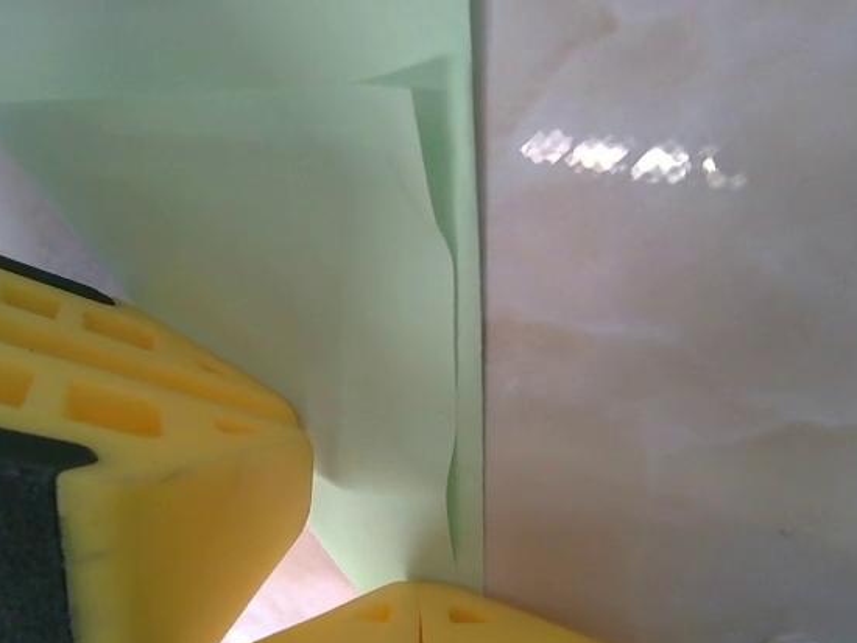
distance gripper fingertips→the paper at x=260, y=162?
approx 0.069 m

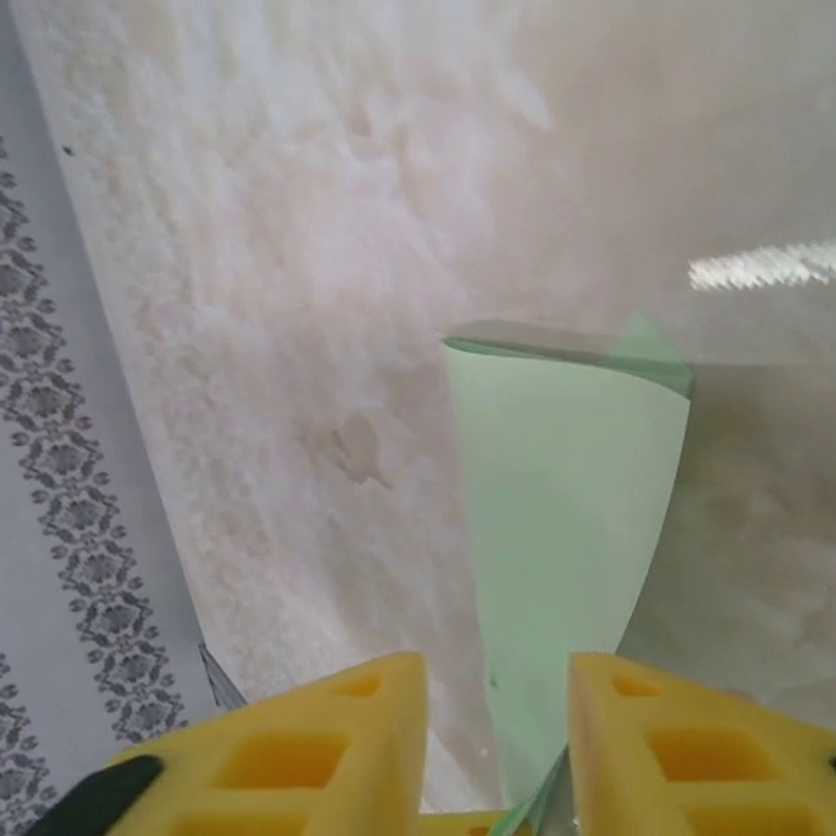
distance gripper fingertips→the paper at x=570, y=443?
approx 0.068 m

